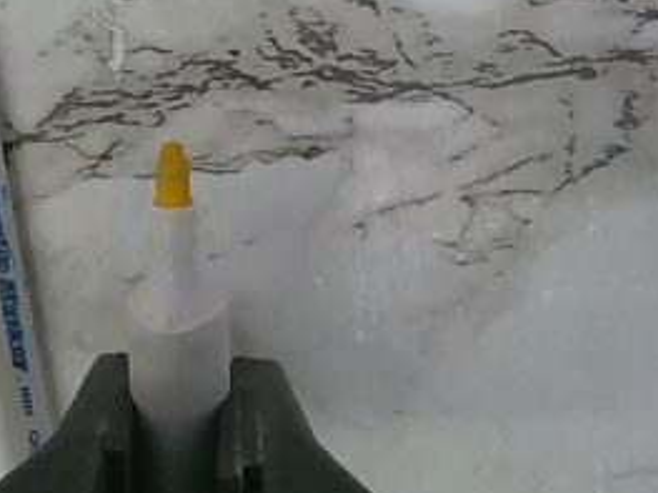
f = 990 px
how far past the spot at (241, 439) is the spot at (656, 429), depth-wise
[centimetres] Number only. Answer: 6.5
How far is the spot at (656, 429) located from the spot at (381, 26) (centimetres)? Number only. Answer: 8.4
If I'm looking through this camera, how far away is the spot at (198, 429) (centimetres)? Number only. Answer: 12.0
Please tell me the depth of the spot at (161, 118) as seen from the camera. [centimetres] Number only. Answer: 14.5
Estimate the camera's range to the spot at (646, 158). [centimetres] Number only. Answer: 15.4
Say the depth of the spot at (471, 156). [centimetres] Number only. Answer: 15.1
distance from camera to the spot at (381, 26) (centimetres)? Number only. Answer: 14.3
